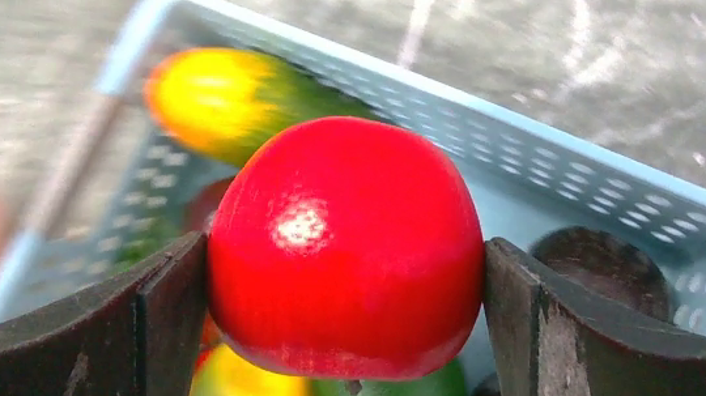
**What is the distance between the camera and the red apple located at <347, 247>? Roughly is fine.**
12 cm, roughly.

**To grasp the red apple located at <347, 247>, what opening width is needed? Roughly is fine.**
About 7 cm, judging by the image.

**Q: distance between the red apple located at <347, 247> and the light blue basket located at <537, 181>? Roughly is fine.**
approx 16 cm

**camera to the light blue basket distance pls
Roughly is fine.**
Estimated at 24 cm.

